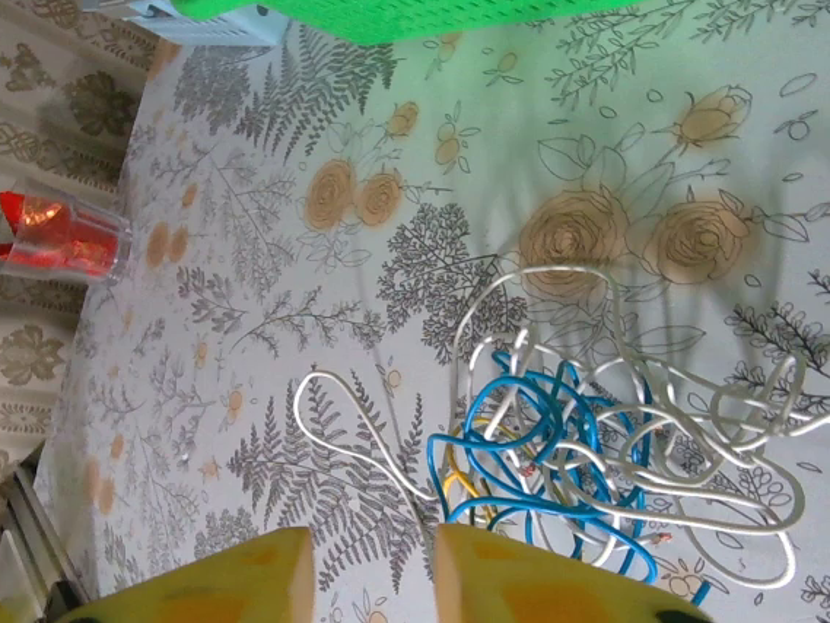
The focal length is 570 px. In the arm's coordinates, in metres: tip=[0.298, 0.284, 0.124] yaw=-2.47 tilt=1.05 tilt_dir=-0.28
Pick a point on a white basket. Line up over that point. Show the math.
White basket: pixel (261, 34)
Going straight down, the gripper lands at: (617, 544)
Offset right in the picture: about -0.170 m
Offset up in the picture: about 0.309 m
Picture right, in the arm's axes = (cos(yaw), sin(yaw)) = (cos(-2.47), sin(-2.47)) = (-0.783, -0.622)
Picture up, in the arm's axes = (-sin(yaw), cos(yaw)) = (0.622, -0.783)
Move = offset right * picture right + offset up * picture up = -0.170 * (-0.783, -0.622) + 0.309 * (0.622, -0.783) = (0.325, -0.136) m
New position = tip + move = (0.298, 0.284) + (0.325, -0.136) = (0.623, 0.148) m
Length of the move = sqrt(0.325^2 + (-0.136)^2) = 0.352 m
Lined up before moving (within 0.02 m)? 0.352 >= 0.02, so no
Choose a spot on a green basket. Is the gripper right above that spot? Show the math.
Green basket: pixel (361, 15)
Going straight down, the gripper lands at: (617, 544)
Offset right in the picture: about -0.058 m
Offset up in the picture: about 0.213 m
Picture right, in the arm's axes = (cos(yaw), sin(yaw)) = (cos(-2.47), sin(-2.47)) = (-0.783, -0.622)
Picture up, in the arm's axes = (-sin(yaw), cos(yaw)) = (0.622, -0.783)
Move = offset right * picture right + offset up * picture up = -0.058 * (-0.783, -0.622) + 0.213 * (0.622, -0.783) = (0.178, -0.131) m
New position = tip + move = (0.298, 0.284) + (0.178, -0.131) = (0.476, 0.153) m
Length of the move = sqrt(0.178^2 + (-0.131)^2) = 0.221 m
Lined up (within 0.02 m)? 0.221 >= 0.02, so no
